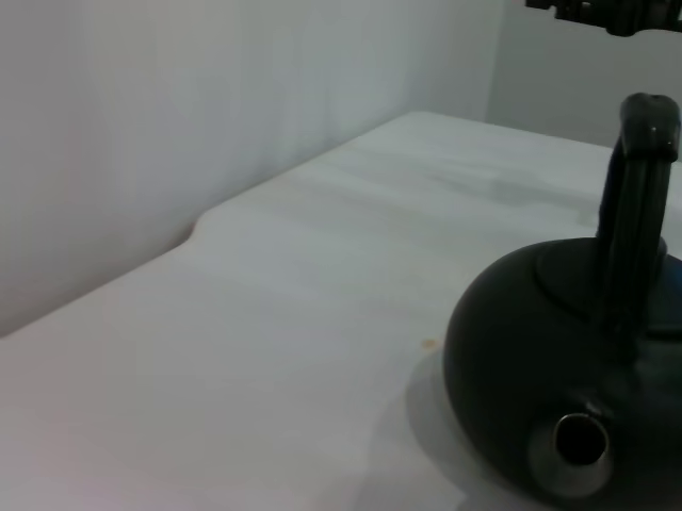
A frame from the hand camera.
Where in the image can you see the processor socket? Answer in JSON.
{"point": null}

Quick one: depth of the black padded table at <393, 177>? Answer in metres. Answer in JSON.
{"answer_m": null}

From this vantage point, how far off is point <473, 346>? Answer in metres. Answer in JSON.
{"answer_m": 0.268}

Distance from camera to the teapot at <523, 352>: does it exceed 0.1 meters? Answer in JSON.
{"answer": true}

